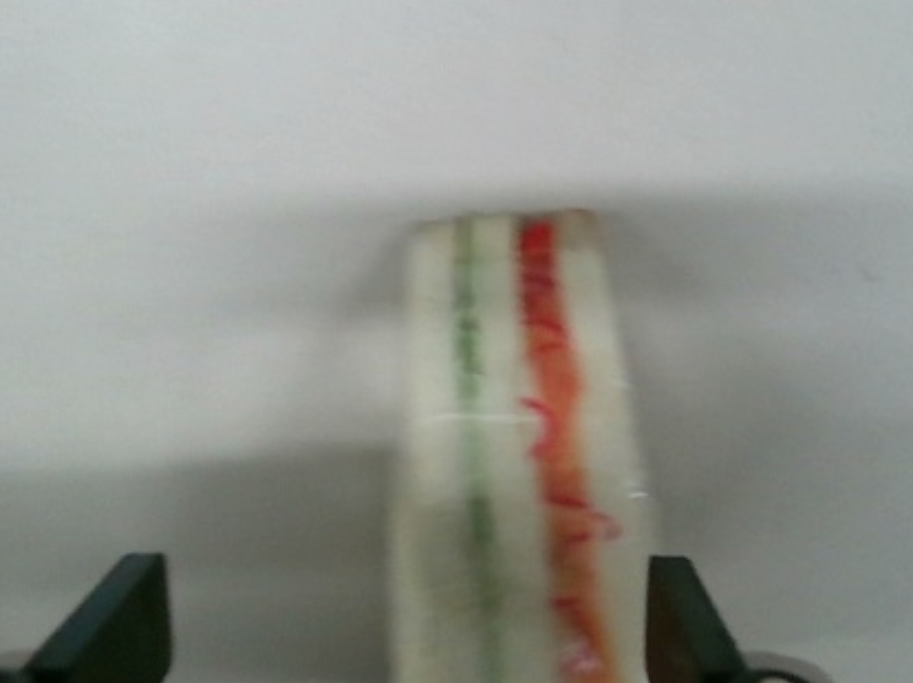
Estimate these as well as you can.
Operator: sideways move needed to align with the sandwich at column 517, row 510? Measure in centimetres. A rough figure will do. Don't use digits.
Robot: Right two centimetres
Operator: you're the gripper. is the cream tray at column 100, row 89 less than 6 centimetres from your fingertips? True or false?
Robot: False
